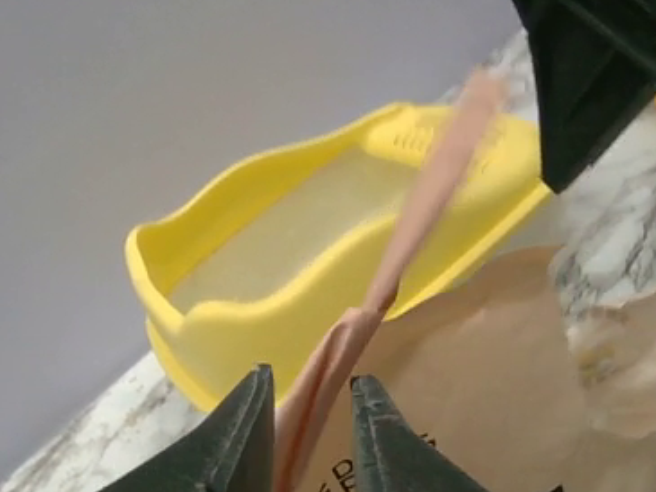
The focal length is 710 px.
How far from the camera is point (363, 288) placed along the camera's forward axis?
0.48 m

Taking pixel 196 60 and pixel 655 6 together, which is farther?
pixel 196 60

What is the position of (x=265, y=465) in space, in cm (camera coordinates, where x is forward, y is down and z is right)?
(12.8, 4.1, -1.2)

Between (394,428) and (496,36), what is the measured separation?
0.92m

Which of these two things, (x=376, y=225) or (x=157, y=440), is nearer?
(x=376, y=225)

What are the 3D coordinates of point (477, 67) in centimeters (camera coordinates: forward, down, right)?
(93.1, -23.1, 19.4)

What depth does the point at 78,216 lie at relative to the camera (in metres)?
0.72

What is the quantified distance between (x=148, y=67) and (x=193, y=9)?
75 millimetres

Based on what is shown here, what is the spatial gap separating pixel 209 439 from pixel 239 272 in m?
0.59

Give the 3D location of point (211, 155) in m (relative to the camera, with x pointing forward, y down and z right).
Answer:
(0.776, -0.097, -0.126)

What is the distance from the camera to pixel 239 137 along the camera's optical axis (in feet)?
2.58

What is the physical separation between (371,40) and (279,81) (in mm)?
131

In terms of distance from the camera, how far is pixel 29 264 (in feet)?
2.30

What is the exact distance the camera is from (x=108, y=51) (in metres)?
0.69

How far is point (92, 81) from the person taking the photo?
0.69m

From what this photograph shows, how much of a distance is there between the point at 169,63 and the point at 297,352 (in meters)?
0.39

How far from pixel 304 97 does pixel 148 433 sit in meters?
0.41

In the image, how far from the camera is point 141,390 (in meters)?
0.73

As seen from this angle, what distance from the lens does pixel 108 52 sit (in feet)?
2.28

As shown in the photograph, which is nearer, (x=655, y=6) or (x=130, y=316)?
(x=655, y=6)

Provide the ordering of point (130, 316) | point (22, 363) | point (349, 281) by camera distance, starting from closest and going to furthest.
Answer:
point (349, 281) → point (22, 363) → point (130, 316)

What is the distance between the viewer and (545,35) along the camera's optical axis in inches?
12.75

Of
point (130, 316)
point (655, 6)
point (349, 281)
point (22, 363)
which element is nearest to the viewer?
point (655, 6)
